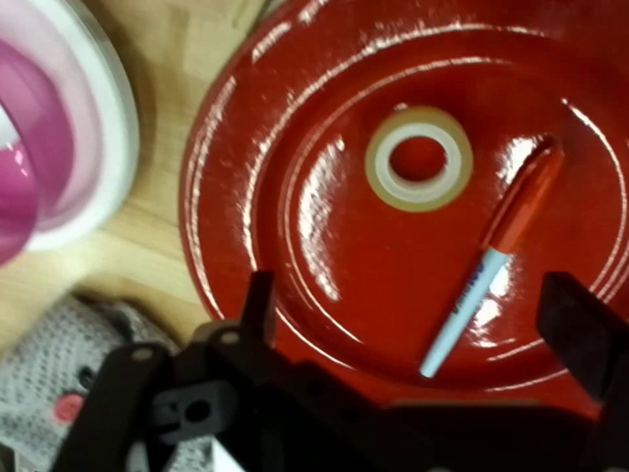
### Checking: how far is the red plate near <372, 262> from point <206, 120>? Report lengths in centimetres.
around 10.9 centimetres

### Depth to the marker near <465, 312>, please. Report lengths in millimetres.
around 244 millimetres

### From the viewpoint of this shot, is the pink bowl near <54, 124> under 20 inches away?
yep

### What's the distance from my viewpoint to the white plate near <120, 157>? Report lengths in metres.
around 0.225 metres

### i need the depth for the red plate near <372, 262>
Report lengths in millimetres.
around 250 millimetres

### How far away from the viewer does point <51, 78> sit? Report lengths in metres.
around 0.221 metres

